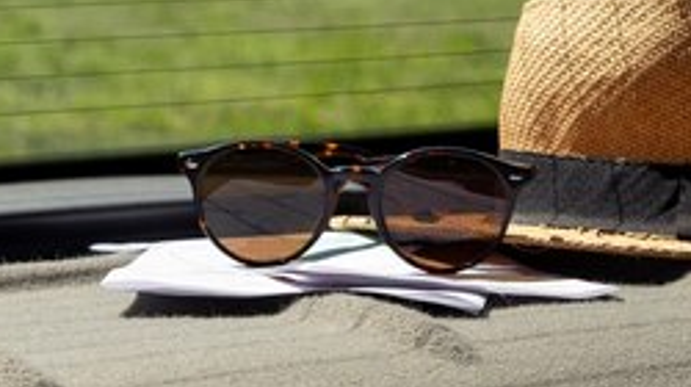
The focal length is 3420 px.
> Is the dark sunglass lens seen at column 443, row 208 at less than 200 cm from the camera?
Yes.
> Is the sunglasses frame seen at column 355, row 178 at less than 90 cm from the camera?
No.
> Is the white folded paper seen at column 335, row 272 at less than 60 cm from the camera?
No.
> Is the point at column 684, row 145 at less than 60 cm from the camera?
No.
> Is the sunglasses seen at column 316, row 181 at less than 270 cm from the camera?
Yes.
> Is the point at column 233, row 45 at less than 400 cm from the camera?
Yes.
